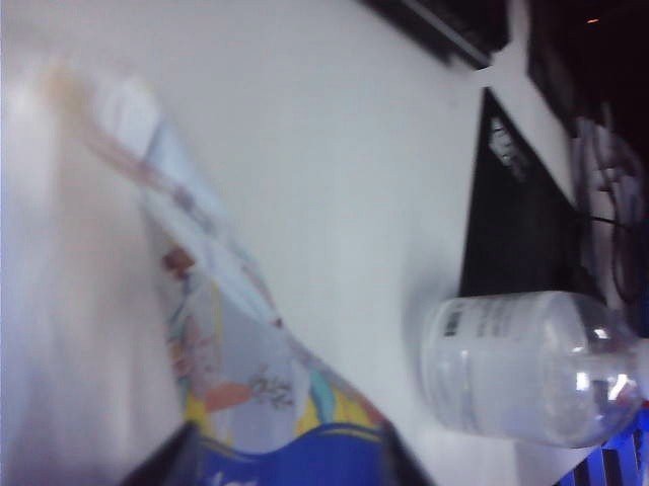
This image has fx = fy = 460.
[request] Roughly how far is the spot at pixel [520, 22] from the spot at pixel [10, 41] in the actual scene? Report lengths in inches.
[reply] roughly 19.7 in
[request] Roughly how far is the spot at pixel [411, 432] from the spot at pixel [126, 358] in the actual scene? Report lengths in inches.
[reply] roughly 6.7 in
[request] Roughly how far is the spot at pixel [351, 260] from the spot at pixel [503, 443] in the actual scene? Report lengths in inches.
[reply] roughly 8.0 in
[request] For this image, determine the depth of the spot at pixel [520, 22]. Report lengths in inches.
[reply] roughly 19.6 in
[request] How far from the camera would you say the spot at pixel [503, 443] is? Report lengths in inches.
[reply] roughly 13.3 in
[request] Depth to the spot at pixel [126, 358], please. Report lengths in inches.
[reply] roughly 6.0 in
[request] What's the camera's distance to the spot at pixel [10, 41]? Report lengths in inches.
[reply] roughly 5.6 in
